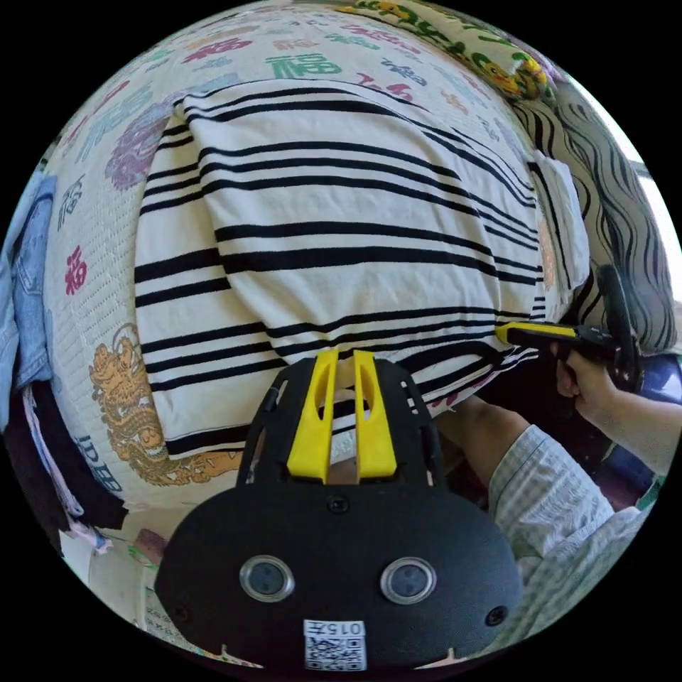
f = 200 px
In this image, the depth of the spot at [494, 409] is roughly 28.2 centimeters.
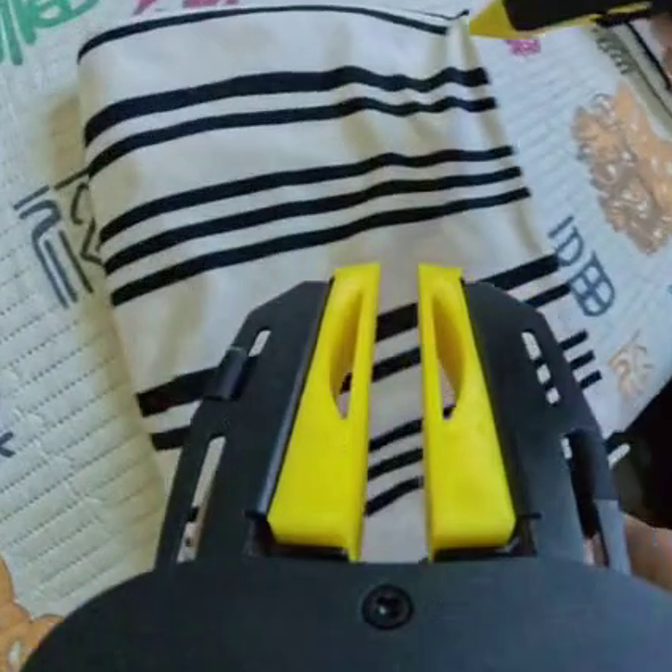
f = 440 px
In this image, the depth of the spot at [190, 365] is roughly 20.9 centimeters.
